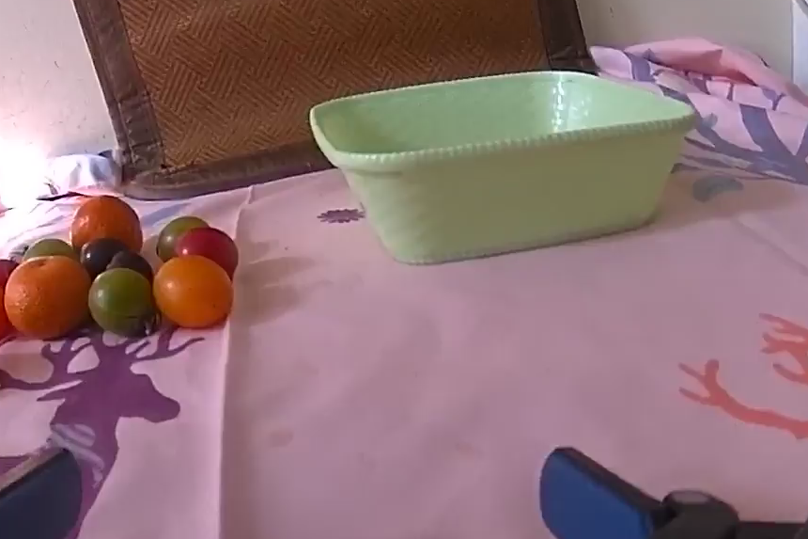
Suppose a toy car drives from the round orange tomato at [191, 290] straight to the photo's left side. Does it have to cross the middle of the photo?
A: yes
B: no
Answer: B
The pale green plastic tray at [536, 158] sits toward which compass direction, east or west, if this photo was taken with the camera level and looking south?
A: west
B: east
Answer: A
